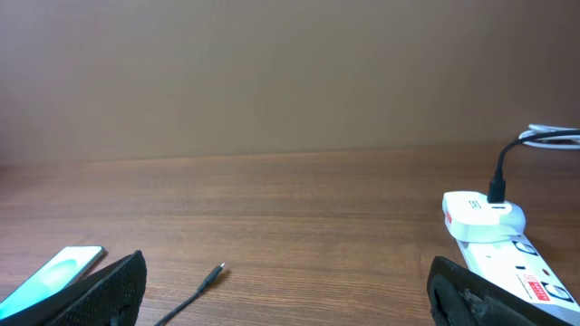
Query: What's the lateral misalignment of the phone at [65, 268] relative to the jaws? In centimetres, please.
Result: left 29.0
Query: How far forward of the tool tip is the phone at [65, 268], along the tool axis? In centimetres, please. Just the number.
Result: 21.4
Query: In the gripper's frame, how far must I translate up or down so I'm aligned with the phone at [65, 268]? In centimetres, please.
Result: down 21.3
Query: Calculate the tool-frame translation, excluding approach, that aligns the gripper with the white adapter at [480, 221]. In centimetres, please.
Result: right 19.5, down 10.6
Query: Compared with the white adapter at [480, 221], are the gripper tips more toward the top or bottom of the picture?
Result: bottom
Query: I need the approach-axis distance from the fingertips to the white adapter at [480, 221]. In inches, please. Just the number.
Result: 6.8
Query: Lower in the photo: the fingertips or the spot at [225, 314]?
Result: the spot at [225, 314]
